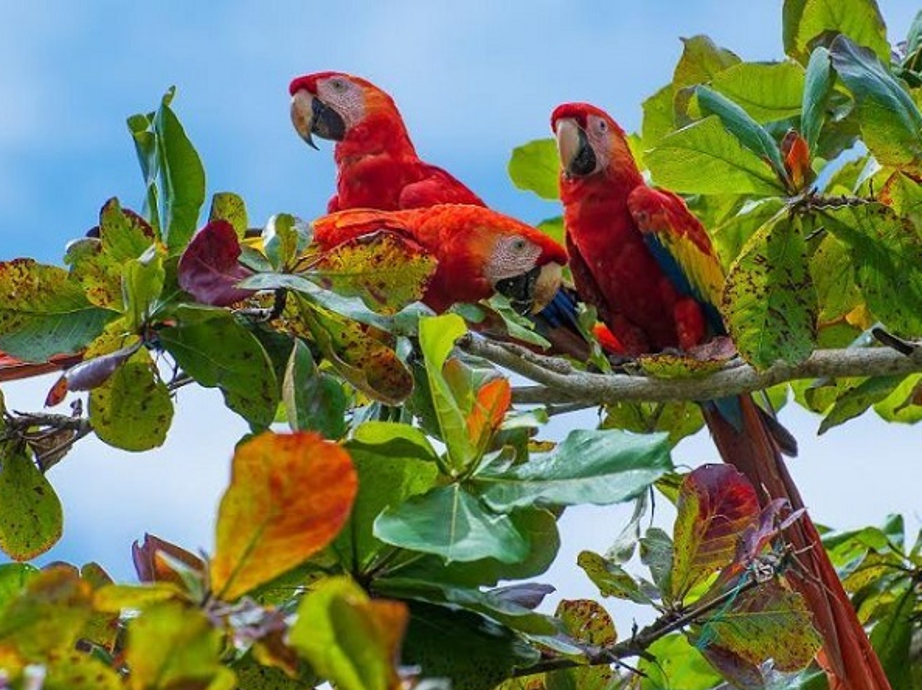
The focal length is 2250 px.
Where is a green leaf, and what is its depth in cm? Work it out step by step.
Position in the image: (585, 472)
Edges: (486, 495), (668, 451)
Size in the image = sqrt((668 - 486)^2 + (495 - 451)^2) = 187 px
Physical size: about 23.1 cm
Distance from the camera = focal length * physical size / size in the image = 2250 * 23.1 / 187 = 277.9 cm
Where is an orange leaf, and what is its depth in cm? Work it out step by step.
Position in the image: (280, 509)
Edges: (216, 594), (328, 442)
Size in the image = sqrt((328 - 216)^2 + (594 - 442)^2) = 189 px
Physical size: about 18.7 cm
Distance from the camera = focal length * physical size / size in the image = 2250 * 18.7 / 189 = 222.6 cm
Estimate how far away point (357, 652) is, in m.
2.143
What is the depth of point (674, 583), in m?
3.289
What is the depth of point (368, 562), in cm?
281.4
